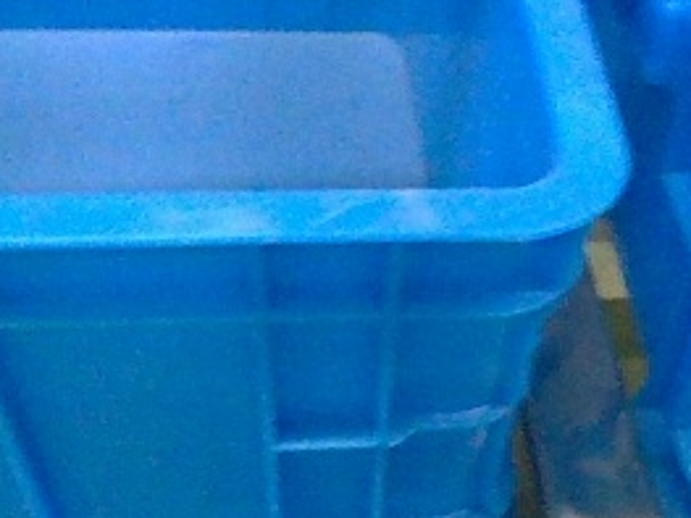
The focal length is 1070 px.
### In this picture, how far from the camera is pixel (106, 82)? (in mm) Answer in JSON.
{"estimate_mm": 514}

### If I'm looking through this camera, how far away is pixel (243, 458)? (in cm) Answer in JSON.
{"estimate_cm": 27.5}

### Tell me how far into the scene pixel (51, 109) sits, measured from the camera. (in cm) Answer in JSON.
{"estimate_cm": 50.2}

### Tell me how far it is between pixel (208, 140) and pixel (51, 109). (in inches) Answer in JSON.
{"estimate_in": 2.9}

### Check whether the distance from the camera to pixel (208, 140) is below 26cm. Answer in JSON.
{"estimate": false}

